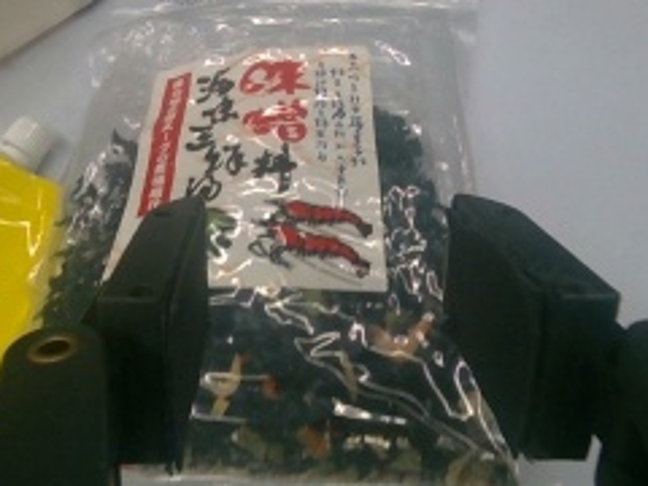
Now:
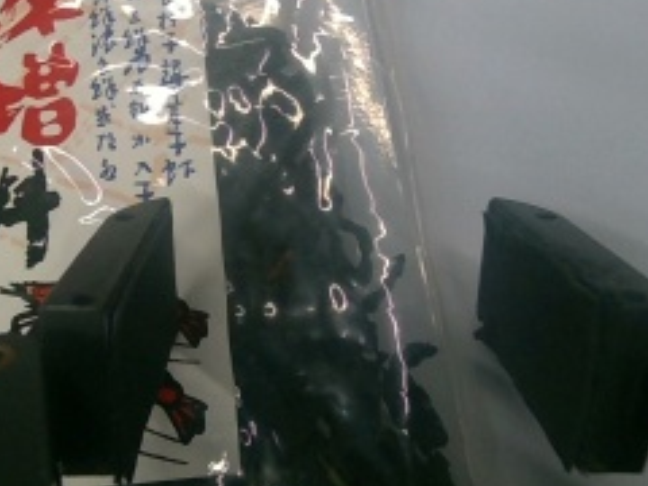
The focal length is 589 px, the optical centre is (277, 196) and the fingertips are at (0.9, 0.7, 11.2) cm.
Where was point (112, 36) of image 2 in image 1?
[325, 101]
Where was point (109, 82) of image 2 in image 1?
[324, 120]
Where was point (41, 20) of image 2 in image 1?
[287, 87]
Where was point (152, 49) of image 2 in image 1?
[346, 110]
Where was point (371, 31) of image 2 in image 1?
[456, 120]
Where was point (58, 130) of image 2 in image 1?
[296, 136]
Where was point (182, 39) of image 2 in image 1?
[361, 107]
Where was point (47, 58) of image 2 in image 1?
[290, 104]
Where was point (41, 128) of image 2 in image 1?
[288, 134]
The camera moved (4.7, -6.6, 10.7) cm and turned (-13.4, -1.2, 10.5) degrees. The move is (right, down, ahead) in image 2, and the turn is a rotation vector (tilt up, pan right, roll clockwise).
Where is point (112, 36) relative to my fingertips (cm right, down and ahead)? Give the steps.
In image 1: (325, 101)
Lens distortion: small
Without the rotation = (325, 101) rotated by (13.4, 1.2, -10.5) degrees = (309, -57)
Parallax in x = 309 − 112 = 197 px
Pixels from centre = 309 − 277 = 32 px
Depth = (focal length × move right − pixels from centre × move ahead) / parallax = (589 × 4.7 − 32 × 10.7) / 197 = (2768.3 − 342.4) / 197 = 2425.9 / 197 = 12.3 cm
Right of the camera = (x − centre x) × depth / focal length = (112 − 277) × 12.3 / 589 = -3.4 cm
Down from the camera = (y − centre y) × depth / focal length = (36 − 196) × 12.3 / 589 = -3.3 cm
Offset = (right, down, depth) − fingertips = (-3.4, -3.3, 12.3) − (0.9, 0.7, 11.2) = (-4.3, -4.0, 1.1) cm
Is that point where the fingertips would close? no
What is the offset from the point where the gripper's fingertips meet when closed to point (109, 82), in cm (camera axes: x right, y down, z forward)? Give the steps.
In image 1: (324, 120)
Lens distortion: small
Without the rotation = (324, 120) rotated by (13.4, 1.2, -10.5) degrees = (311, -36)
Parallax in x = 311 − 109 = 202 px
Pixels from centre = 311 − 277 = 34 px
Depth = (focal length × move right − pixels from centre × move ahead) / parallax = (589 × 4.7 − 34 × 10.7) / 202 = (2768.3 − 363.8) / 202 = 2404.5 / 202 = 11.9 cm
Right of the camera = (x − centre x) × depth / focal length = (109 − 277) × 11.9 / 589 = -3.4 cm
Down from the camera = (y − centre y) × depth / focal length = (82 − 196) × 11.9 / 589 = -2.3 cm
Offset = (right, down, depth) − fingertips = (-3.4, -2.3, 11.9) − (0.9, 0.7, 11.2) = (-4.3, -3.0, 0.7) cm
Is that point where the fingertips would close? no
